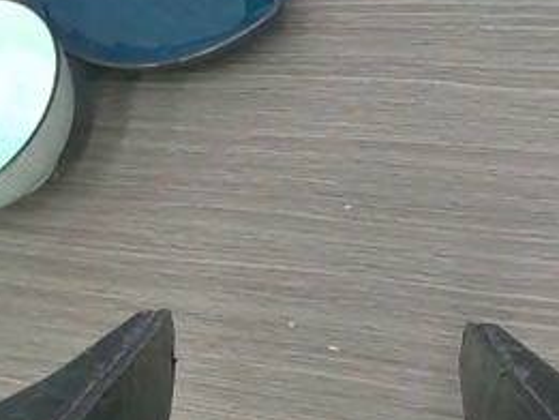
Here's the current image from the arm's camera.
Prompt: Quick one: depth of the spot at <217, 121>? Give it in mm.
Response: Around 413 mm.

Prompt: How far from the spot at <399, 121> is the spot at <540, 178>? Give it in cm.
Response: Around 7 cm.

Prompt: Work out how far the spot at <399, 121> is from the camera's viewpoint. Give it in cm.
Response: Around 38 cm.

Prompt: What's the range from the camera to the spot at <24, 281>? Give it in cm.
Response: Around 41 cm.

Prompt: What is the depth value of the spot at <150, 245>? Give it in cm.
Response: Around 39 cm.

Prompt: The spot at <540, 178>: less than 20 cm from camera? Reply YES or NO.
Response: NO.

